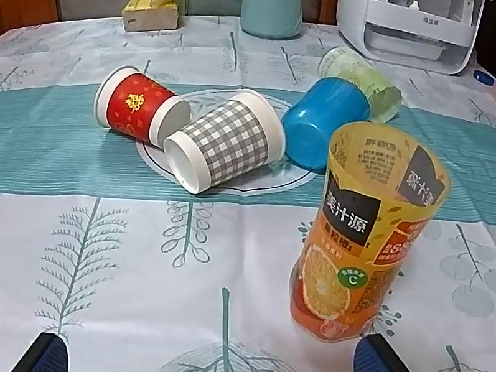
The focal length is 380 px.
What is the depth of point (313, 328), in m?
0.23
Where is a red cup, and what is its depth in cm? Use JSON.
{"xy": [134, 103], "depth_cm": 33.9}
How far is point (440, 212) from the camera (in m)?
0.32
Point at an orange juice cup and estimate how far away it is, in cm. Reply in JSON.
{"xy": [341, 260], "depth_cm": 18.4}
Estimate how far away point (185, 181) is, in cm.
33.3
